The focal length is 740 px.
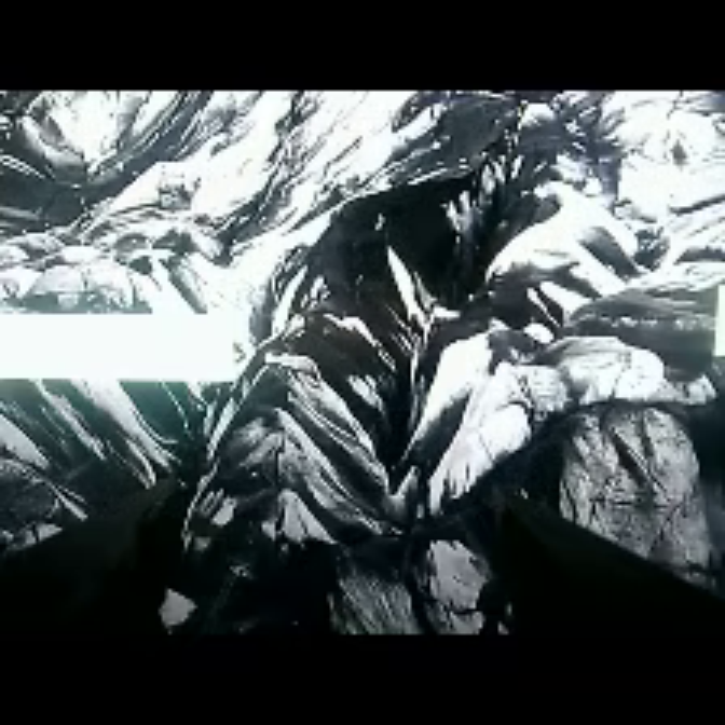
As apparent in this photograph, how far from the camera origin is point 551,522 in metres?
0.166

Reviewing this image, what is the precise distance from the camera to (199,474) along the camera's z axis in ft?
1.083

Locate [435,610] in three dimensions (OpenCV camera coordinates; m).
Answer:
(0.054, 0.094, 0.337)

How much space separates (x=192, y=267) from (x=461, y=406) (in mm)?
125

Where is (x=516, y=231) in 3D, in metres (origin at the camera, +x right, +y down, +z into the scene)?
(0.077, -0.066, 0.287)

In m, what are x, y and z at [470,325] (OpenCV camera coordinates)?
(0.062, -0.031, 0.299)

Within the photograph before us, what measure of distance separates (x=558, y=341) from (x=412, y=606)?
13.5cm

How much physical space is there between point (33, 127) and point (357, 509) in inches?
8.03

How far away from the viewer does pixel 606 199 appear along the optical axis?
280 millimetres

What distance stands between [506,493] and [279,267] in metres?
0.135

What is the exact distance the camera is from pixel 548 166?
278 mm

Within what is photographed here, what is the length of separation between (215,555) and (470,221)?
0.601 feet

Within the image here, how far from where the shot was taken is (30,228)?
11.93 inches

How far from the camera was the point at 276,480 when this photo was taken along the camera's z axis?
1.074 feet

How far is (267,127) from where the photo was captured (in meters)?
0.283

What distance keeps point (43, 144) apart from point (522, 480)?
238mm

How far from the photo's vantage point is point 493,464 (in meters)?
0.315

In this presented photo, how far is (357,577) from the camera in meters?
0.336
